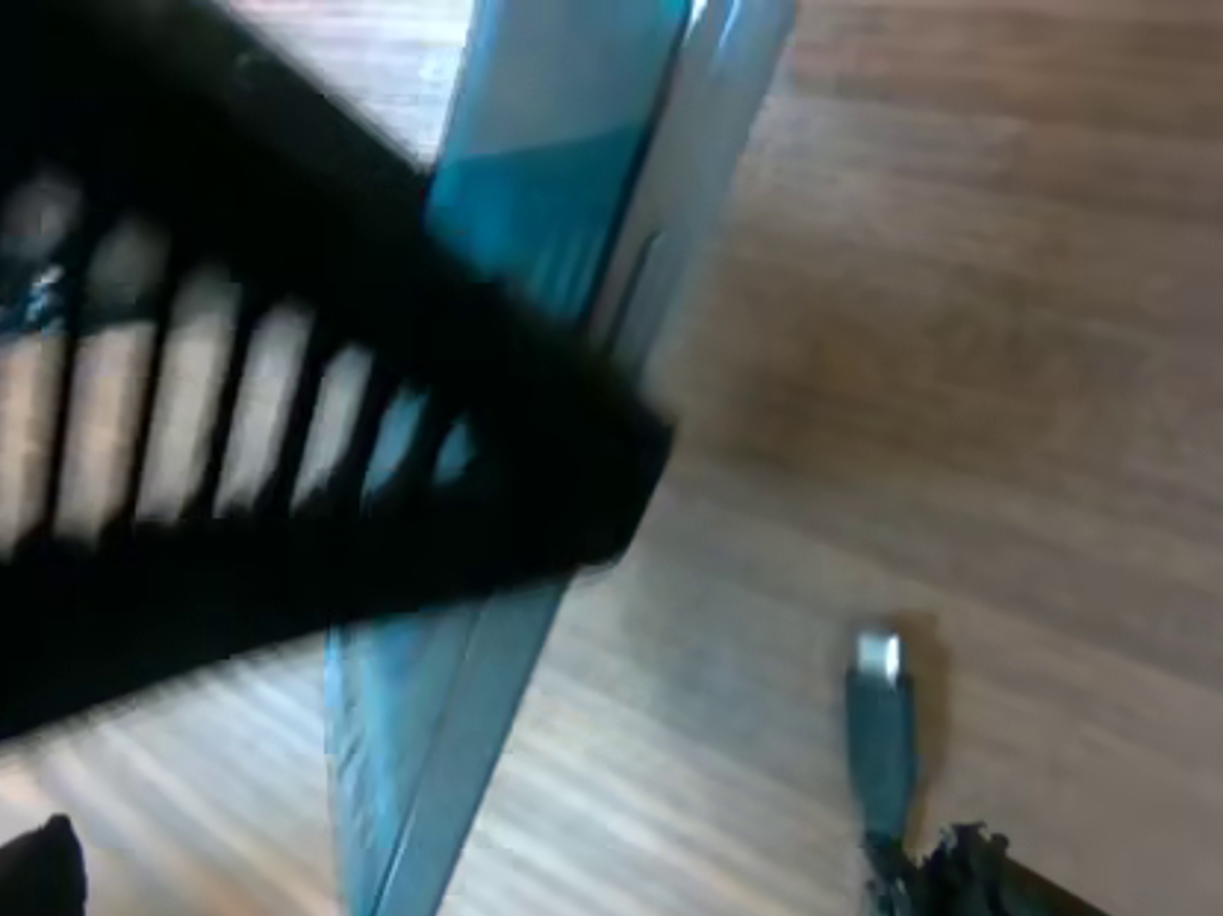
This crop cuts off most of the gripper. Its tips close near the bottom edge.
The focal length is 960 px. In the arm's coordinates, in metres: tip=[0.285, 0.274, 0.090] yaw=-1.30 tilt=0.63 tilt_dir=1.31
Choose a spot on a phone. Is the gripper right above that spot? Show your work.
Phone: pixel (499, 631)
Spot straight below the gripper: (792, 656)
Gap right in the picture ≈ -0.003 m
Gap up in the picture ≈ 0.025 m
Picture right, in the arm's axes = (cos(yaw), sin(yaw)) = (cos(-1.30), sin(-1.30)) = (0.267, -0.964)
Picture up, in the arm's axes = (-sin(yaw), cos(yaw)) = (0.964, 0.267)
Move = gap right × picture right + gap up × picture up = -0.003 × (0.267, -0.964) + 0.025 × (0.964, 0.267) = (0.023, 0.010) m
New position = tip + move = (0.285, 0.274) + (0.023, 0.010) = (0.308, 0.284) m
Distance to move = √(0.023² + 0.010²) = 0.025 m
Lined up (within 0.02 m)? 0.025 ≥ 0.02, so no
